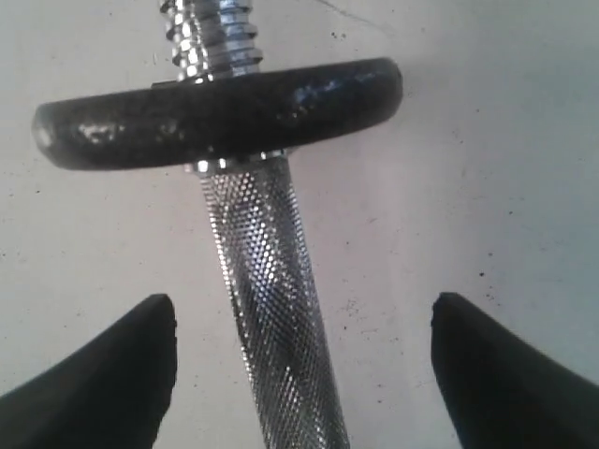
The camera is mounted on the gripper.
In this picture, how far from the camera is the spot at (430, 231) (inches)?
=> 7.5in
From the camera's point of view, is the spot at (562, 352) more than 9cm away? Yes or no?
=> yes
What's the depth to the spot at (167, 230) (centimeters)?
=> 19.6cm
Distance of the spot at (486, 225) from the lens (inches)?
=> 7.5in
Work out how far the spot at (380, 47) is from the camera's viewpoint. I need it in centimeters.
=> 18.2cm
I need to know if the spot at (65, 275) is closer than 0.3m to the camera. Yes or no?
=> yes
